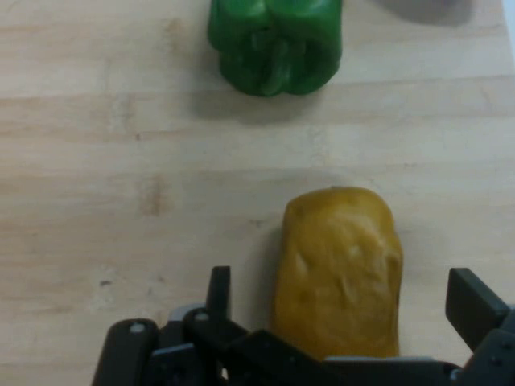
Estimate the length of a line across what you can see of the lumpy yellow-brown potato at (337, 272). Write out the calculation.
Real size ≈ 5.0 cm
Opposite edges: (279, 270), (400, 276)
Apparent size = √((400 − 279)² + (276 − 270)²) = 121 px
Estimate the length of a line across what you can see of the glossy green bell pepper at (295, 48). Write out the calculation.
Real size ≈ 6.3 cm
Opposite edges: (215, 48), (341, 48)
Apparent size = 341 − 215 = 126 px
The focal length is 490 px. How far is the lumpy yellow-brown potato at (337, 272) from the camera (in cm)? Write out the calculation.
Depth = focal length × real size / apparent size = 490 × 5.0 / 121 = 20.2 cm
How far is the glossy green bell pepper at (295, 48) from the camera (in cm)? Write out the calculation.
Depth = focal length × real size / apparent size = 490 × 6.3 / 126 = 24.5 cm
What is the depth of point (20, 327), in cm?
24.8
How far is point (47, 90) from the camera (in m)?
0.28
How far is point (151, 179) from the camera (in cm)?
26.5
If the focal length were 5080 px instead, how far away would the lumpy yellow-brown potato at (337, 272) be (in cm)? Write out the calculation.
Depth = focal length × real size / apparent size = 5080 × 5.0 / 121 = 209.9 cm
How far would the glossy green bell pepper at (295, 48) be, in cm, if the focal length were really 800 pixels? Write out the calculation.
Depth = focal length × real size / apparent size = 800 × 6.3 / 126 = 40.0 cm
